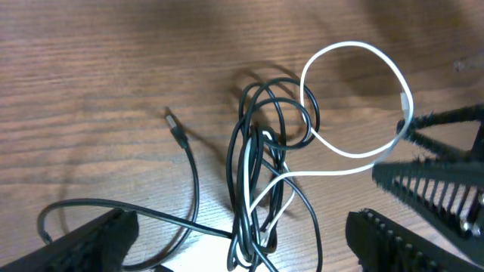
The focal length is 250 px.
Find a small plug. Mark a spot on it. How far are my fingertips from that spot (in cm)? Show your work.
Where the fingertips would meet: pixel (241, 223), depth ≈ 9.5 cm
Small plug: pixel (177, 131), depth ≈ 25.0 cm
Forward = object depth - fingertip depth = 25.0 - 9.5 = 15.5 cm
Right of the fingertips ≈ -6.7 cm
Down from the fingertips ≈ -3.9 cm
Straight-line distance = sqrt(forward^2 + right^2 + down^2) = sqrt(15.5^2 + (-6.7)^2 + (-3.9)^2) = 17.3 cm
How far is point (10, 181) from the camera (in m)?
0.22
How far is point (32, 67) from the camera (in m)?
0.22
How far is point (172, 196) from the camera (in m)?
0.25
